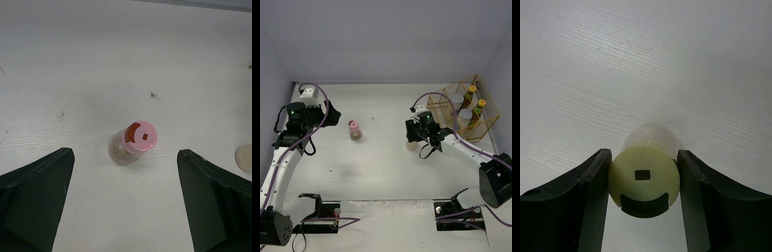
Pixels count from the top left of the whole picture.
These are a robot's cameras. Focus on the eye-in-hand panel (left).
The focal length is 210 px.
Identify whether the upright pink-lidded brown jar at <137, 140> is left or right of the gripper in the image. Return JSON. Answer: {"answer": "right"}
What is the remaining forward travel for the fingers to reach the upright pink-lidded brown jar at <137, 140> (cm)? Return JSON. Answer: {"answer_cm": 9.1}
